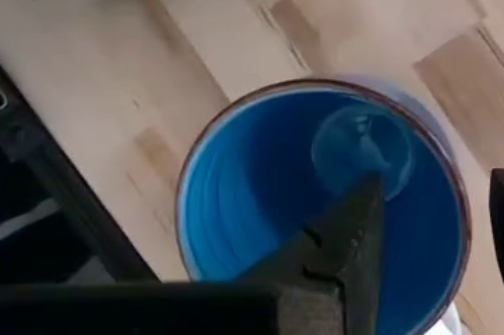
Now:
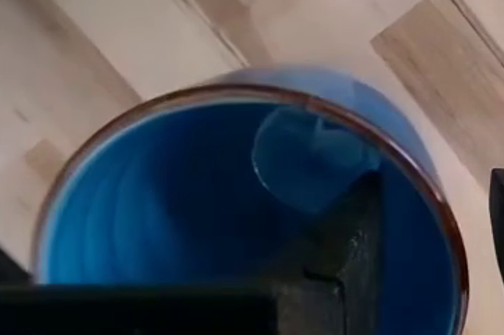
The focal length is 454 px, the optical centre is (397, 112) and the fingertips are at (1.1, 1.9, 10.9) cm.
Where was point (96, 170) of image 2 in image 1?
[211, 149]
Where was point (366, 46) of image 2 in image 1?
[409, 69]
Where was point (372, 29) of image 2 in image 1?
[415, 56]
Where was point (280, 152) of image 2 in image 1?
[333, 149]
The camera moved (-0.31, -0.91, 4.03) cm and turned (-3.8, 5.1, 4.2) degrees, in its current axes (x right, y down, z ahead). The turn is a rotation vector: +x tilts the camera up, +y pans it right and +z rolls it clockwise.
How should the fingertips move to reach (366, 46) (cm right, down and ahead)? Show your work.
Same point in image 1: (409, 69)
Lens distortion: small
With the camera's turn undone = (409, 69) rotated by (3.8, -5.1, -4.2) degrees = (364, 39)
Shift in y = 39 - 46 = -7 px, too small to triangulate
Depth ~ 18.3 cm
Right of the camera = (x - centre x) * depth / focal length = (366 - 397) * 18.3 / 454 = -1.2 cm
Down from the camera = (y - centre y) * depth / focal length = (46 - 112) * 18.3 / 454 = -2.7 cm
From the fingertips = (right, down, depth) - fingertips = (-1.2, -2.7, 18.3) - (1.1, 1.9, 10.9) = (-2.3, -4.6, 7.4) cm
Would the fingertips close on that exact spot? no
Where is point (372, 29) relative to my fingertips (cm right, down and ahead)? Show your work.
Same point in image 1: (415, 56)
Lens distortion: small
With the camera's turn undone = (415, 56) rotated by (3.8, -5.1, -4.2) degrees = (369, 25)
Shift in y = 25 - 29 = -4 px, too small to triangulate
Depth ~ 18.2 cm
Right of the camera = (x - centre x) * depth / focal length = (372 - 397) * 18.2 / 454 = -1.0 cm
Down from the camera = (y - centre y) * depth / focal length = (29 - 112) * 18.2 / 454 = -3.3 cm
From the fingertips = (right, down, depth) - fingertips = (-1.0, -3.3, 18.2) - (1.1, 1.9, 10.9) = (-2.1, -5.2, 7.3) cm
Would the fingertips close on that exact spot? no
